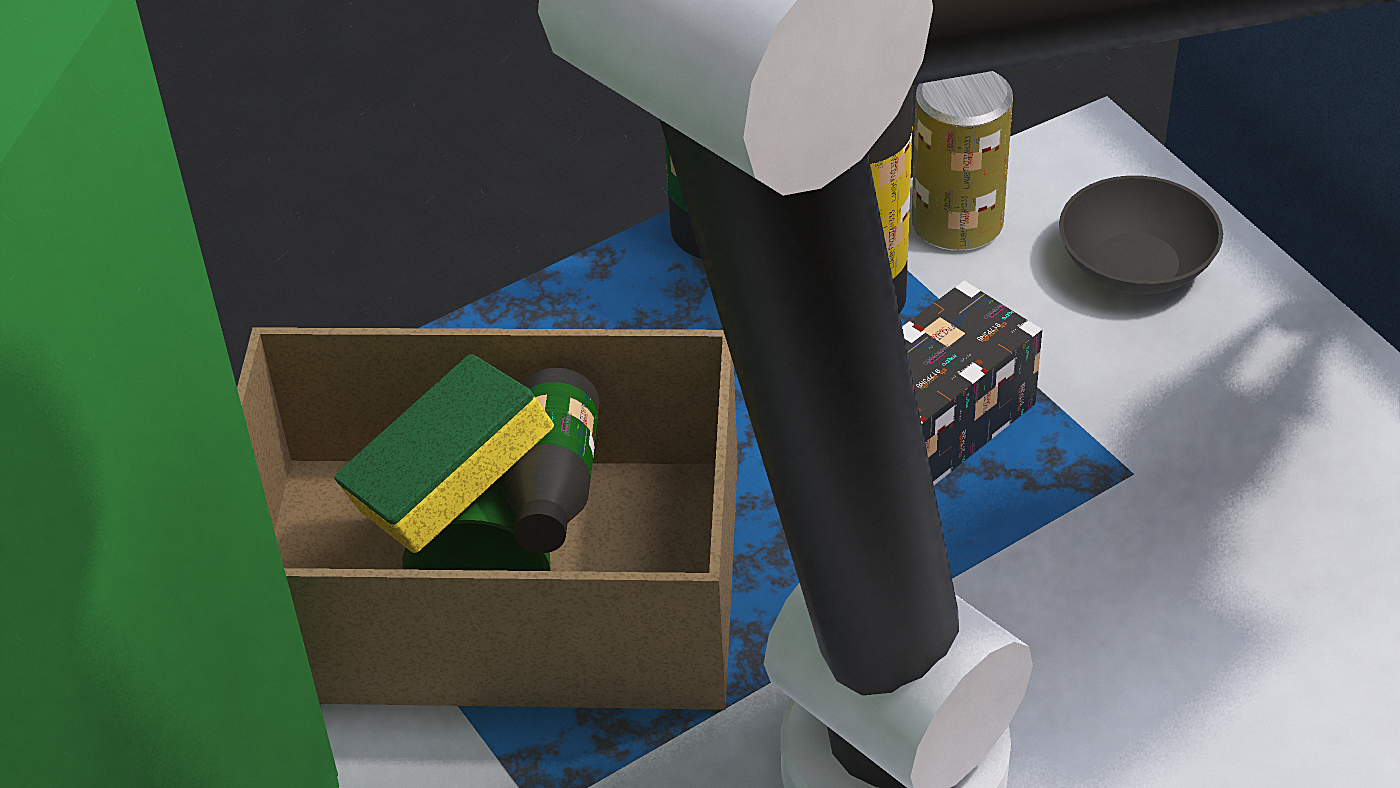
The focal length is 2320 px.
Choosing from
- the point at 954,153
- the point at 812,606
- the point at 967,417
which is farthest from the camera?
the point at 954,153

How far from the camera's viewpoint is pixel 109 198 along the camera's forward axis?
0.954 metres

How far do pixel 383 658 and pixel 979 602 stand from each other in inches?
14.38

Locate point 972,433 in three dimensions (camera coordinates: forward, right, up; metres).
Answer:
(1.495, 0.176, -0.025)

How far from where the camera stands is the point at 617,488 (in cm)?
149.9

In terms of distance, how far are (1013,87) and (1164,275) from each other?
1.144 m

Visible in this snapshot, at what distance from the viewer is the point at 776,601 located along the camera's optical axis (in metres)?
1.433

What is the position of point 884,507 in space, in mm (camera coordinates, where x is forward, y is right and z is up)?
(1080, 86, -53)

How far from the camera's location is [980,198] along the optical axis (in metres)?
1.611

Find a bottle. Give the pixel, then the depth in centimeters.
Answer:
[555,461], 135.5 centimeters

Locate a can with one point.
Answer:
(961,160)

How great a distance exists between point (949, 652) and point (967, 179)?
0.477 m

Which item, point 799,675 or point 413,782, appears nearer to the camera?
point 799,675

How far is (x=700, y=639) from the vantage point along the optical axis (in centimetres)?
133.0

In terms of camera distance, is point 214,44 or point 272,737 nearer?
point 272,737

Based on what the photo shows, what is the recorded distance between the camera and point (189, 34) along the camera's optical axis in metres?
2.861

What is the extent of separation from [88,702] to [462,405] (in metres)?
0.405

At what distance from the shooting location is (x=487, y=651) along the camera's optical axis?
4.420 ft

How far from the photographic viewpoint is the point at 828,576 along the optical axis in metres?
1.129
